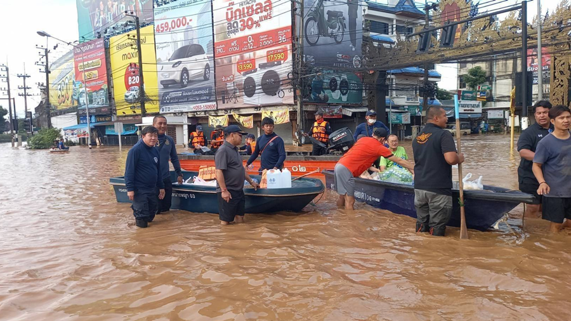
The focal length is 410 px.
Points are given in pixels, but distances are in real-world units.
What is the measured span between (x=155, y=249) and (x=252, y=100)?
79.5ft

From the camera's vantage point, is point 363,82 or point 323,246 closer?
point 323,246

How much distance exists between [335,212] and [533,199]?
320 centimetres

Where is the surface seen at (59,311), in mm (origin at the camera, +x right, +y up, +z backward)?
(-1959, -1309, -3529)

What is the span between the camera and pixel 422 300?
3502mm

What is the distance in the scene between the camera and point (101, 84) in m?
42.4

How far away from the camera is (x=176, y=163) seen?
755cm

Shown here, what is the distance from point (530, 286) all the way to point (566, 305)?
42 cm

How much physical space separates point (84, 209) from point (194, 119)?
26238mm

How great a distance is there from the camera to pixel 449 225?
225 inches

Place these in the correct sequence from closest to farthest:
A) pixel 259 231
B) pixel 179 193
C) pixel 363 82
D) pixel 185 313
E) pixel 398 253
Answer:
pixel 185 313
pixel 398 253
pixel 259 231
pixel 179 193
pixel 363 82

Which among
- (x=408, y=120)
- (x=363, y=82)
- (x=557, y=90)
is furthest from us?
(x=408, y=120)

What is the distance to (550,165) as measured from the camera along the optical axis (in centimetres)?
493

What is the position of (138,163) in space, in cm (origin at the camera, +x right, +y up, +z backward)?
(-227, -4, -629)

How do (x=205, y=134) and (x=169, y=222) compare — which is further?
(x=205, y=134)

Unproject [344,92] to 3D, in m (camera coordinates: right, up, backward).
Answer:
(4.22, 4.86, -29.23)

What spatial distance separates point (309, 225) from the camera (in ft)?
20.6

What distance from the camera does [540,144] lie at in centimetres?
496

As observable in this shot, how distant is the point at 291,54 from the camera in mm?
25922

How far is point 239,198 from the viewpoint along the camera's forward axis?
248 inches

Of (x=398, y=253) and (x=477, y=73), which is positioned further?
(x=477, y=73)

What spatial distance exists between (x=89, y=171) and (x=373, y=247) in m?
14.5

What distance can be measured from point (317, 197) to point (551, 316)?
19.9 ft
